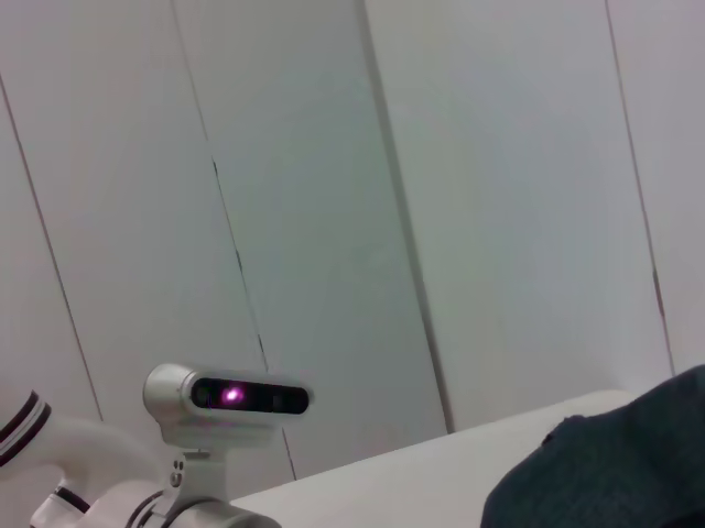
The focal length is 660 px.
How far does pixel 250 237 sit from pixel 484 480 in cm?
77.2

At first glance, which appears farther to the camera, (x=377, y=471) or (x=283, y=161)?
(x=283, y=161)

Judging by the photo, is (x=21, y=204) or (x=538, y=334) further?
(x=21, y=204)

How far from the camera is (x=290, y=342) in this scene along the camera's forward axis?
4.311 feet

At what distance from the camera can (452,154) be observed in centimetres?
100.1

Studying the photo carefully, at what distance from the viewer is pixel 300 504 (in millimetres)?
683

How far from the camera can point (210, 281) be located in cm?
129.5

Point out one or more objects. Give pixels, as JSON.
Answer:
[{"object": "bag", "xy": [617, 468]}]

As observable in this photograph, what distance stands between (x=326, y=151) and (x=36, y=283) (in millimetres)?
606

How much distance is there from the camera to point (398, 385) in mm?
1335

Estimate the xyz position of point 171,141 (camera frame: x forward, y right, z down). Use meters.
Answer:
(1.268, -0.357, -0.237)

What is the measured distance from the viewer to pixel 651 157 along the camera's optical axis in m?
0.592

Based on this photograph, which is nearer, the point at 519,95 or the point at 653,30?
the point at 653,30

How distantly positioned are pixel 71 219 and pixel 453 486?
938 mm

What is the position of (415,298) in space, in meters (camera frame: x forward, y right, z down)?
(1.321, 0.110, 0.064)

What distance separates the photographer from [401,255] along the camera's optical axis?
1.317 meters

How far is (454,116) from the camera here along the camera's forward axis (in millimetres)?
958

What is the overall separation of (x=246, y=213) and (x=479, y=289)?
1.644 feet
